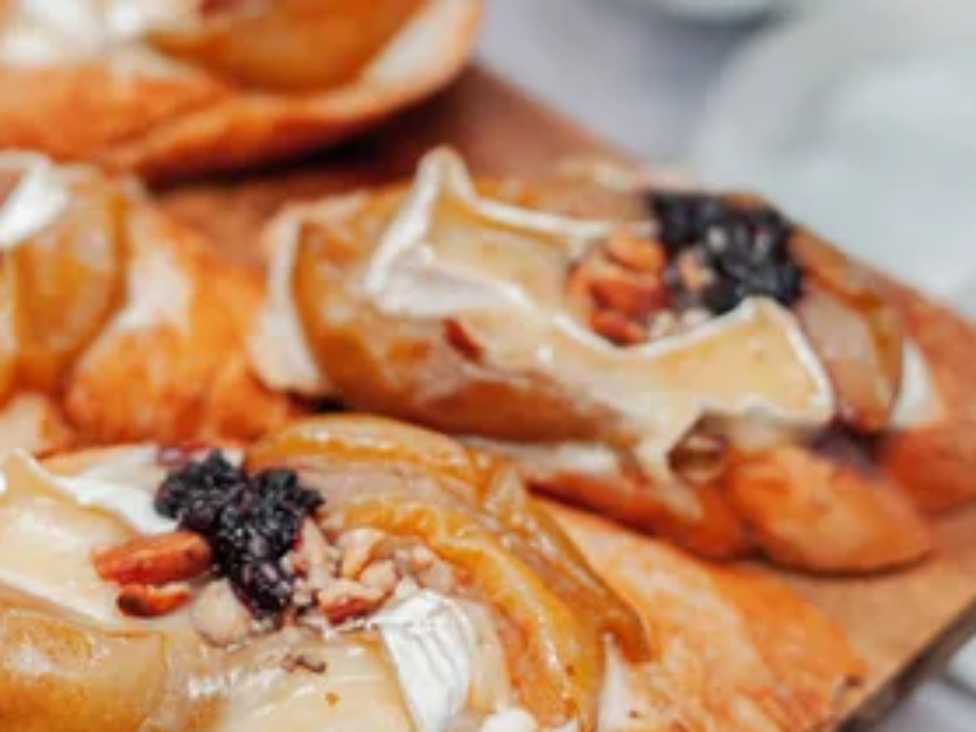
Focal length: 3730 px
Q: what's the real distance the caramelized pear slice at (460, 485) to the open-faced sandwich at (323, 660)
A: Approx. 3.4 centimetres.
